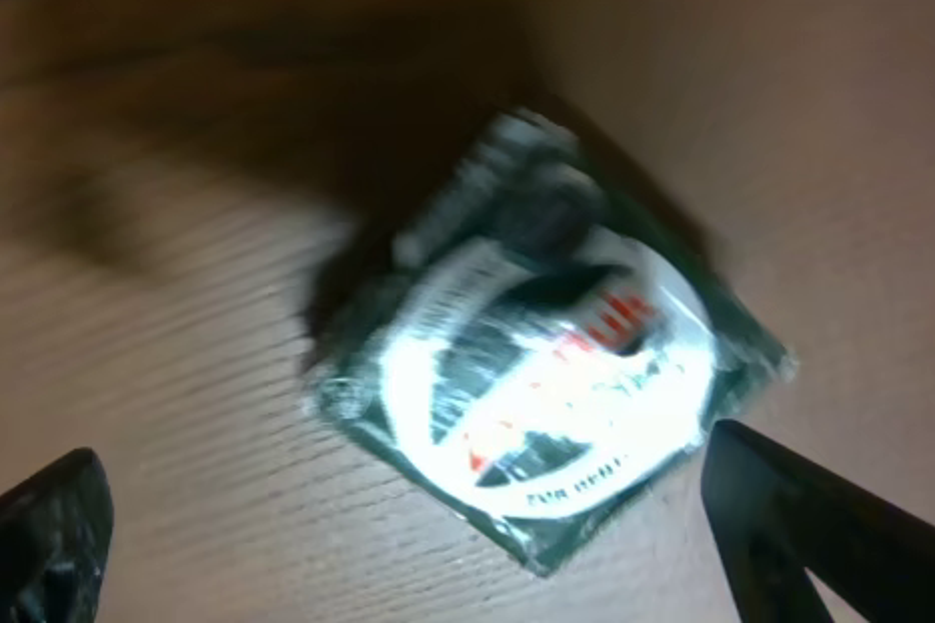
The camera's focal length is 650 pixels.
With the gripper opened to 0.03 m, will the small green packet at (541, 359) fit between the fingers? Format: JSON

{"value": false}

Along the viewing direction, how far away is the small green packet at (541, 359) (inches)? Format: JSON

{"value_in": 4.3}

